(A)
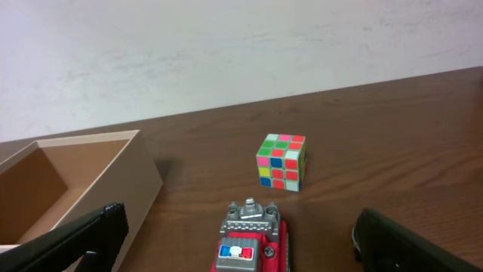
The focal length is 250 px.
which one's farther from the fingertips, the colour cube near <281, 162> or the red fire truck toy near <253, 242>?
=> colour cube
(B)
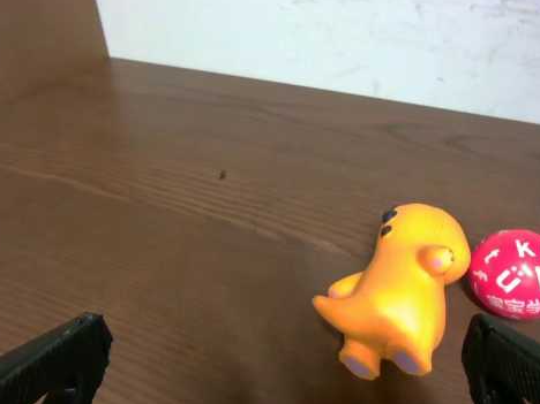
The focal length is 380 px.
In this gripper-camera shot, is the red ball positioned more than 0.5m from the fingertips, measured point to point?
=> no
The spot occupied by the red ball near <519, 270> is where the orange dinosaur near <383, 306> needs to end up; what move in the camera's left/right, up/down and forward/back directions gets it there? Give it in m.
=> right 0.100, up 0.014, forward 0.035
